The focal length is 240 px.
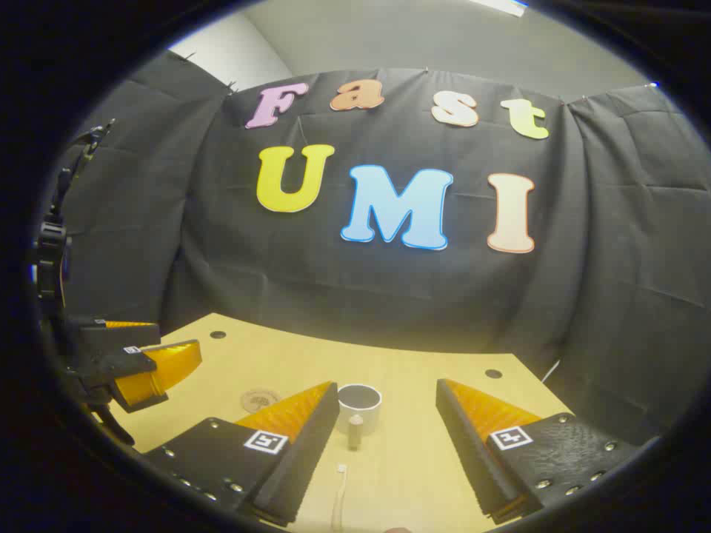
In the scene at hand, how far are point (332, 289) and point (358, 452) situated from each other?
1.984ft

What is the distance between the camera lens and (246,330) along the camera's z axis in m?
0.73

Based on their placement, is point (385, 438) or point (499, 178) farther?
point (499, 178)

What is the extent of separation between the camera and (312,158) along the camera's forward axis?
0.82 metres

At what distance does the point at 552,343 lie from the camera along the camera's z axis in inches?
25.59

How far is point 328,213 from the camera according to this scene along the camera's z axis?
820 millimetres

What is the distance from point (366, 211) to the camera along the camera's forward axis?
794 millimetres

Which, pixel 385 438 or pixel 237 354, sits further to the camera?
pixel 237 354

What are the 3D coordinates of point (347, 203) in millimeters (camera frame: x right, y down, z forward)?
(-31, -246, 805)

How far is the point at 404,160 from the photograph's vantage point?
75.6cm

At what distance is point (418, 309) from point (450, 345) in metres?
0.19

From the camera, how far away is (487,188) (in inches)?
27.36

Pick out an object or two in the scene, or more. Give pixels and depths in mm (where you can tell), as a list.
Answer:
- desktop [424, 444]: 308 mm
- pale toothbrush [340, 494]
- coaster [259, 400]: 405 mm
- white cup [359, 406]

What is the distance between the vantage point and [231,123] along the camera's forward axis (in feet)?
2.68

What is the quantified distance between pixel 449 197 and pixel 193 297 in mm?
1096

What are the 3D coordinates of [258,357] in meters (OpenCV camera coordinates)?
(-0.277, 0.278, 0.576)

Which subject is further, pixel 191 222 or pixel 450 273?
pixel 191 222

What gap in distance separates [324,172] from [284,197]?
0.600 feet
